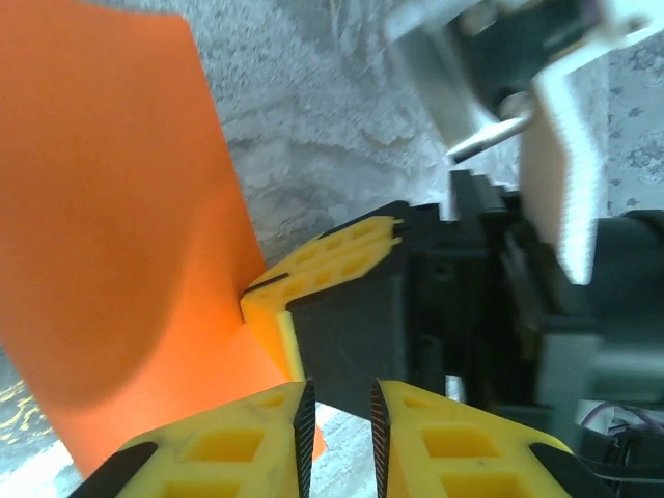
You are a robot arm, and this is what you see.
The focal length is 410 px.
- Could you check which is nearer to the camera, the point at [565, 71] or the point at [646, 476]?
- The point at [565, 71].
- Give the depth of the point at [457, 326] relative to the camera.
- ~4.6 inches.
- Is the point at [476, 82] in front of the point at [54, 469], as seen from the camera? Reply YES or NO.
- YES.
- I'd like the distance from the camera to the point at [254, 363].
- ~6.4 inches.
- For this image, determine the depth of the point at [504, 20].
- ~3.2 inches.
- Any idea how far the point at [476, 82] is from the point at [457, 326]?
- ~2.6 inches.
